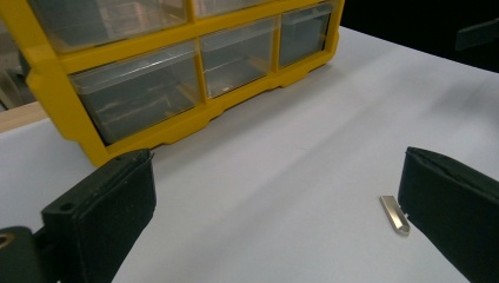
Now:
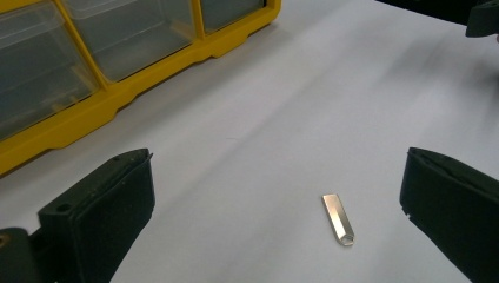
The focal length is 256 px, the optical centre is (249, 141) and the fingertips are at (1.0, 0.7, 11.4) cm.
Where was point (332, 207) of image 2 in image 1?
[389, 205]
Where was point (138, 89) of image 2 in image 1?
[226, 105]
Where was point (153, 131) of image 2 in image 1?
[238, 138]
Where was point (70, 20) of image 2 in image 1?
[199, 52]
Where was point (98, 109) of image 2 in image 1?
[198, 117]
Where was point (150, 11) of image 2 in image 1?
[233, 49]
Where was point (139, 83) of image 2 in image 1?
[228, 100]
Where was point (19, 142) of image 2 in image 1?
[145, 135]
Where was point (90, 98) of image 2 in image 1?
[193, 109]
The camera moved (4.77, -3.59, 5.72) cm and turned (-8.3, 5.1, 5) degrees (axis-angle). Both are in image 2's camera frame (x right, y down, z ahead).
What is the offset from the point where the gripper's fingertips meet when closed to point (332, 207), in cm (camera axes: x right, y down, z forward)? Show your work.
Same point in image 1: (389, 205)
Lens distortion: small
Corrected for the turn = (389, 205) rotated by (8.3, -5.1, -5) degrees = (361, 154)
Parallax in y = 154 - 207 = -53 px
Pixels from centre = 154 - 141 = 13 px
Depth = (focal length × move down - pixels from centre × move ahead) / parallax = (256 × (-3.59) - 13 × 5.72) / (-53) = (-919.04 - 74.36) / (-53) = -993.4 / (-53) = 18.7 cm
Right of the camera = (x - centre x) × depth / focal length = (332 - 249) × 18.7 / 256 = 6.1 cm
Down from the camera = (y - centre y) × depth / focal length = (207 - 141) × 18.7 / 256 = 4.8 cm
From the fingertips = (right, down, depth) - fingertips = (6.1, 4.8, 18.7) - (1.0, 0.7, 11.4) = (5.1, 4.1, 7.3) cm
Would closing now pinch that exact spot? no
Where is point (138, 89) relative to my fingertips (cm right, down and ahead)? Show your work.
Same point in image 1: (226, 105)
Lens distortion: small
Corrected for the turn = (226, 105) rotated by (8.3, -5.1, -5) degrees = (197, 69)
Parallax in x = 197 - 138 = 59 px
Pixels from centre = 197 - 249 = -52 px
Depth = (focal length × move right - pixels from centre × move ahead) / parallax = (256 × 4.77 - (-52) × 5.72) / 59 = (1221.12 - (-297.44)) / 59 = 1518.56 / 59 = 25.7 cm
Right of the camera = (x - centre x) × depth / focal length = (138 - 249) × 25.7 / 256 = -11.1 cm
Down from the camera = (y - centre y) × depth / focal length = (89 - 141) × 25.7 / 256 = -5.2 cm
From the fingertips = (right, down, depth) - fingertips = (-11.1, -5.2, 25.7) - (1.0, 0.7, 11.4) = (-12.1, -5.9, 14.3) cm
Would closing now pinch that exact spot? no
